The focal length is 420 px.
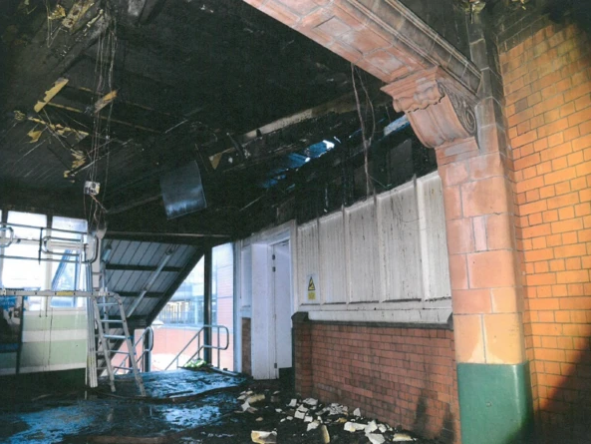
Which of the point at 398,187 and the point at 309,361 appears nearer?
the point at 398,187

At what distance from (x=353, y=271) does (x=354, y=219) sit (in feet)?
2.53

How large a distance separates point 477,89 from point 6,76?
432cm

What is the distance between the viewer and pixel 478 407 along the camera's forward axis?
3181 millimetres

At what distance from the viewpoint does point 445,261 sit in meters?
4.57

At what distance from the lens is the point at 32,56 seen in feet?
12.2

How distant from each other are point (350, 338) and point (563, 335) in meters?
3.23

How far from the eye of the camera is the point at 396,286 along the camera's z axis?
527 centimetres

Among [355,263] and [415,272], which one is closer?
[415,272]

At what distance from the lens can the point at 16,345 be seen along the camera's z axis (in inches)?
290

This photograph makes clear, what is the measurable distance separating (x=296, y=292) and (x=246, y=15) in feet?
16.1

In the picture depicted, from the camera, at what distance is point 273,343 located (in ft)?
28.7

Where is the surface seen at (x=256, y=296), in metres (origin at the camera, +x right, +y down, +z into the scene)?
(-0.83, 1.59, 8.83)

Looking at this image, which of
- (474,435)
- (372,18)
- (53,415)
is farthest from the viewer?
(53,415)

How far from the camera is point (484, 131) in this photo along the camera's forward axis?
11.5ft

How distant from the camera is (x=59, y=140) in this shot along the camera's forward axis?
562 centimetres

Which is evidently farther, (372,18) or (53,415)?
(53,415)

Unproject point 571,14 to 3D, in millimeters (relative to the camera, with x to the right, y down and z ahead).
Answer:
(2075, -1559, 3185)

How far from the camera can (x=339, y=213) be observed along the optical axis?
644cm

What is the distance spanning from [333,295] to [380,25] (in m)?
4.52

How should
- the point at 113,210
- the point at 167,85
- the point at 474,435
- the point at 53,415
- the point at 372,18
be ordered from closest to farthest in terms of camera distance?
the point at 372,18, the point at 474,435, the point at 167,85, the point at 53,415, the point at 113,210

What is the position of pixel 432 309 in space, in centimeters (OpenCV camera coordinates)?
(152, 98, 467)

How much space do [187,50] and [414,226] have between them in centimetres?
317
